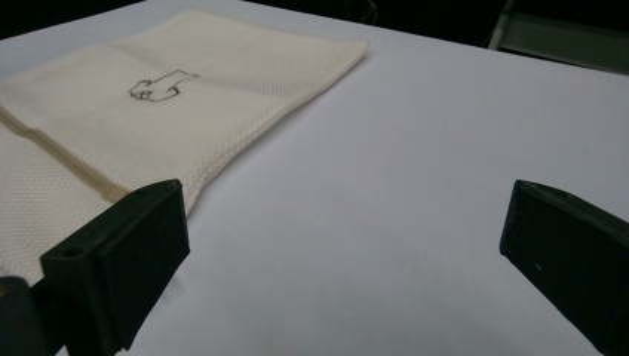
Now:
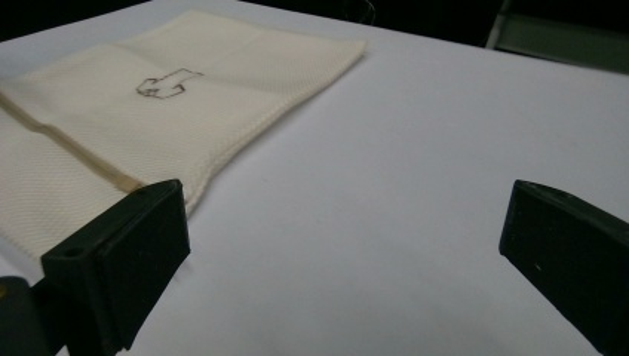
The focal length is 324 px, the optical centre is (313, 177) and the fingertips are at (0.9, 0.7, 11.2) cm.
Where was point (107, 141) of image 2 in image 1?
[96, 147]
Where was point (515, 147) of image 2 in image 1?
[521, 152]
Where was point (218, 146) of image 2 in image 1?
[212, 153]
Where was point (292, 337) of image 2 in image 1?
out of view
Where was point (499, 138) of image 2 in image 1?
[504, 143]
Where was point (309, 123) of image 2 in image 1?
[308, 128]
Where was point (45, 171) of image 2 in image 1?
[29, 179]
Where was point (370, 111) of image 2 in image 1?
[371, 116]
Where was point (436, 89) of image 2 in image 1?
[440, 92]
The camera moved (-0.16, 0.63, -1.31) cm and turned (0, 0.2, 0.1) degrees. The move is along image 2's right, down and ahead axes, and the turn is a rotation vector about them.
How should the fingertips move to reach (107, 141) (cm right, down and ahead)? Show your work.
Same point in image 1: (96, 147)
Lens distortion: small
Corrected for the turn = (96, 147) rotated by (0, -0.2, -0.1) degrees = (94, 147)
Shift in x = 94 - 107 = -13 px
Pixels from centre = 94 - 313 = -219 px
Depth = (focal length * move right - pixels from centre * move ahead) / shift = (324 * (-0.16) - (-219) * (-1.31)) / (-13) = (-51.84 - 286.89) / (-13) = -338.73 / (-13) = 26.1 cm
Right of the camera ≈ -16.8 cm
Down from the camera ≈ -2.9 cm
Offset = (right, down, depth) - fingertips = (-16.8, -2.9, 26.1) - (0.9, 0.7, 11.2) = (-17.7, -3.6, 14.9) cm
Is that point where the fingertips would close? no
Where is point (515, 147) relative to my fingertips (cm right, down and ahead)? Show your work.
Same point in image 1: (521, 152)
Lens distortion: small
Corrected for the turn = (521, 152) rotated by (0, -0.2, -0.1) degrees = (519, 152)
Shift in y = 152 - 147 = 5 px, too small to triangulate
Estimated depth ≈ 25.9 cm
Right of the camera ≈ 16.3 cm
Down from the camera ≈ -2.4 cm
Offset = (right, down, depth) - fingertips = (16.3, -2.4, 25.9) - (0.9, 0.7, 11.2) = (15.4, -3.1, 14.7) cm
Is that point where the fingertips would close? no
